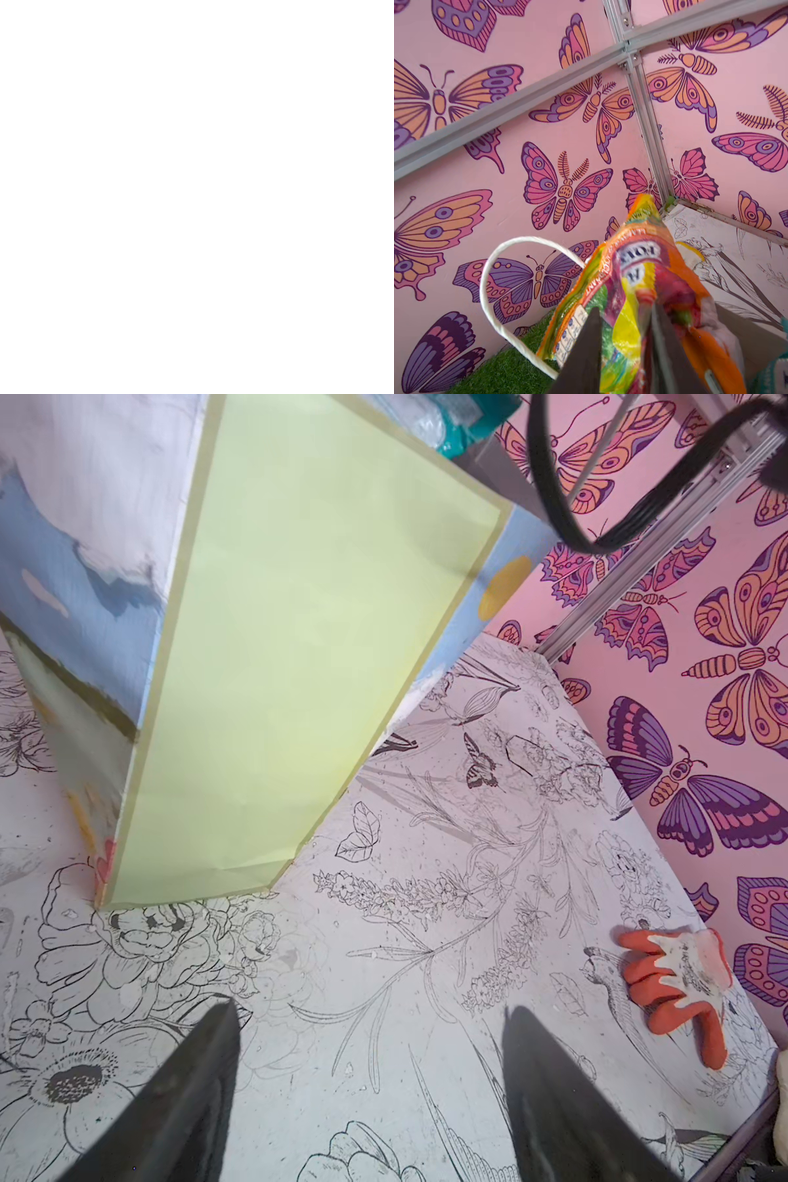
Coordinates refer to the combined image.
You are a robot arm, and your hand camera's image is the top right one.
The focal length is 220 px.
Input: If you stretched a string from the point at (547, 233) straight to the point at (601, 163), how long would it be? Report lengths in centimetres. Reply in plain English.
Output: A string stretched from the point at (547, 233) to the point at (601, 163) would measure 19.1 centimetres.
Input: I want to know how far the point at (547, 290) is from the point at (425, 314). Report lengths in centimetres. Reply in plain English.
Output: As the crow flies, the point at (547, 290) to the point at (425, 314) is 21.2 centimetres.
Input: Checking: how far is the point at (396, 213) from my camera right now? Report lengths in centimetres. Reply in plain English.
Output: The estimated depth of the point at (396, 213) from the camera is 37.8 centimetres.
Input: In this photo, does the point at (592, 173) lie less than 34 centimetres from the point the shot was taken from? Write 1 for yes and 0 for no.
Output: 0
Input: Measure the straight-line distance from the point at (396, 213) to the point at (592, 173). Report lengths in centimetres. Reply in plain English.
Output: The actual distance between the point at (396, 213) and the point at (592, 173) is close to 33.2 centimetres.
Input: What's the camera's distance to the point at (601, 163)? Report lengths in centimetres. Reply in plain English.
Output: The z-distance from the camera to the point at (601, 163) is 52.6 centimetres.
Input: Is the point at (547, 233) less than 110 centimetres from the camera? Write 1 for yes and 0 for no.
Output: 1
